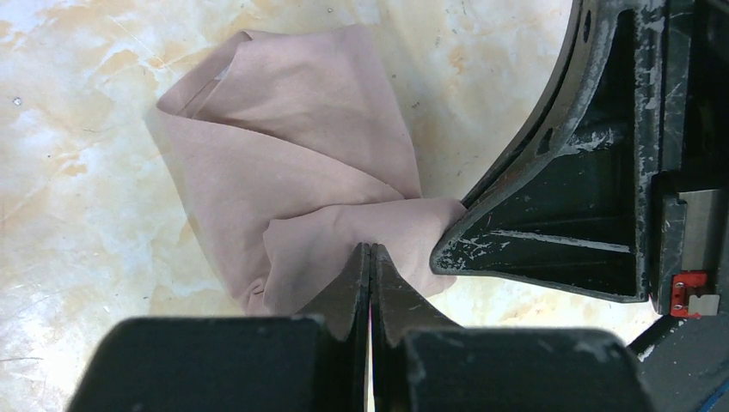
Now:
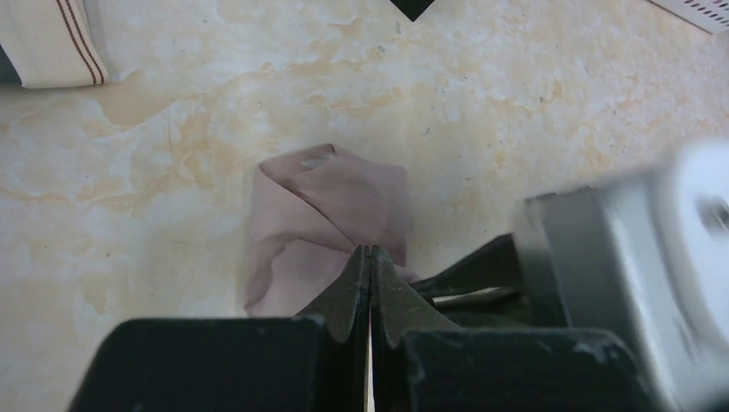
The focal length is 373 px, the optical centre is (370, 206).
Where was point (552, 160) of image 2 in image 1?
[539, 33]
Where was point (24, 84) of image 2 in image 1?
out of view
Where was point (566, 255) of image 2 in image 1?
moved
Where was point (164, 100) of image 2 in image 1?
out of view
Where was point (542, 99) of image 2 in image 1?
out of view
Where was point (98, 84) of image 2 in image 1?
out of view
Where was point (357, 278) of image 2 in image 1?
on the gripper
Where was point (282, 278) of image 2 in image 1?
hidden
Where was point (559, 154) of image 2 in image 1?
[547, 21]
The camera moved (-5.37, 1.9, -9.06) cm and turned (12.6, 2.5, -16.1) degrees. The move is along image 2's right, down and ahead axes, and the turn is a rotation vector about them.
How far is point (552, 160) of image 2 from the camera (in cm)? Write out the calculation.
Same point in image 1: (539, 33)
Lens distortion: small
With the camera's turn undone = (539, 33) rotated by (-12.6, -2.5, 16.1) degrees = (538, 172)
Disparity in x = 538 - 552 = -14 px
Pixels from centre = 538 - 370 = 168 px
Depth = (focal length * move right - pixels from centre * move ahead) / disparity = (373 * (-5.37) - 168 * (-9.06)) / (-14) = (-2003.01 - (-1522.08)) / (-14) = -480.93 / (-14) = 34.4 cm
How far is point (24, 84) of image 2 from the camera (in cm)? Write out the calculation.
Same point in image 1: out of view, so can't triangulate
Depth by eye ≈ 16.1 cm
